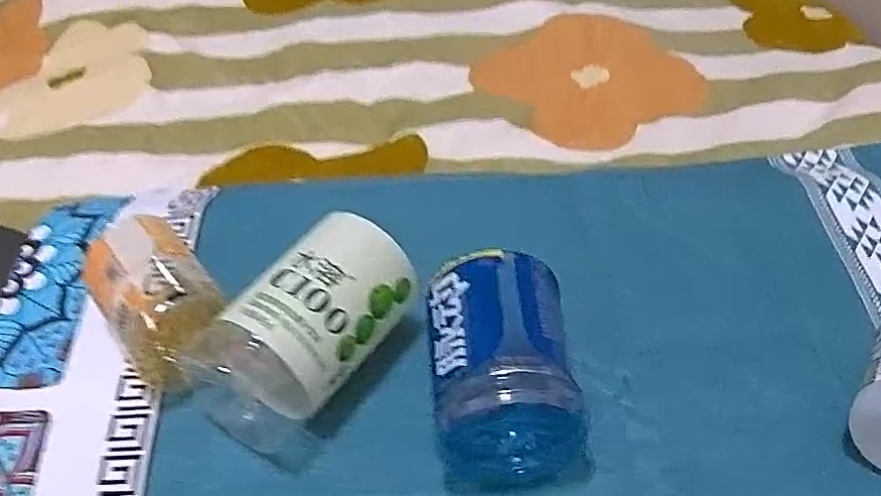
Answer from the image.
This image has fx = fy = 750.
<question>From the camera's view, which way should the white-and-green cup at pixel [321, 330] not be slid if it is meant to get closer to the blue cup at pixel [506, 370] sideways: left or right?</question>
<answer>left</answer>
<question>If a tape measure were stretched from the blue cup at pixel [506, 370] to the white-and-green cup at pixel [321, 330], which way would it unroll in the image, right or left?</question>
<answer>left</answer>
